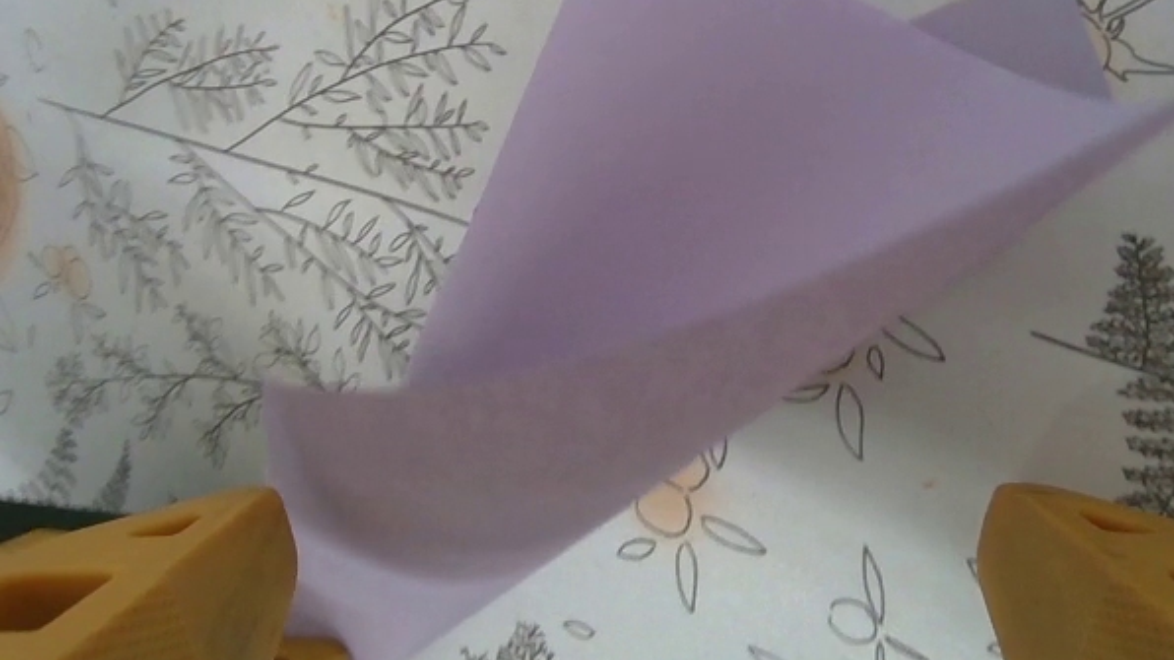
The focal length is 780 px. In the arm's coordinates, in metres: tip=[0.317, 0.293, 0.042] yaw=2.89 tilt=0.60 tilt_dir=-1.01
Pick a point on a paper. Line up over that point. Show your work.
Paper: at (727, 284)
Spot straight below the gripper: (714, 458)
Error right in the picture ≈ 0.002 m
Error up in the picture ≈ 0.027 m
Picture right, in the arm's axes = (cos(yaw), sin(yaw)) = (cos(2.89), sin(2.89)) = (-0.969, 0.249)
Picture up, in the arm's axes = (-sin(yaw), cos(yaw)) = (-0.249, -0.969)
Move = error right × picture right + error up × picture up = 0.002 × (-0.969, 0.249) + 0.027 × (-0.249, -0.969) = (-0.009, -0.026) m
Target = tip + move = (0.317, 0.293) + (-0.009, -0.026) = (0.308, 0.267) m
Length of the move = √((-0.009)² + (-0.026)²) = 0.028 m
Lined up before moving (within 0.02 m)? 0.028 ≥ 0.02, so no
